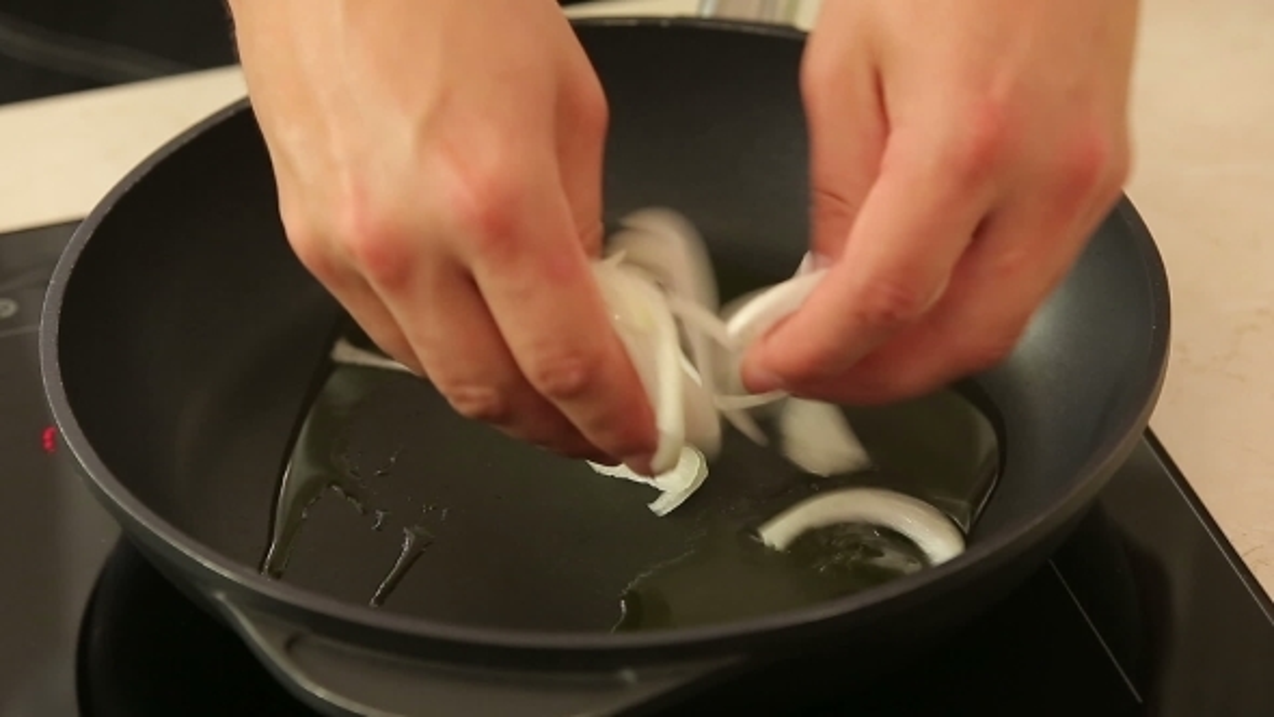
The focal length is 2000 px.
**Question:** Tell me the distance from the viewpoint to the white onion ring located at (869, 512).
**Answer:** 48.9 cm.

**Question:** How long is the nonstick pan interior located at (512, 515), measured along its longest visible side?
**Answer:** 28.8 cm.

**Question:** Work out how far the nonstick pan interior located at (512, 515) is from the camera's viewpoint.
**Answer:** 49.5 cm.

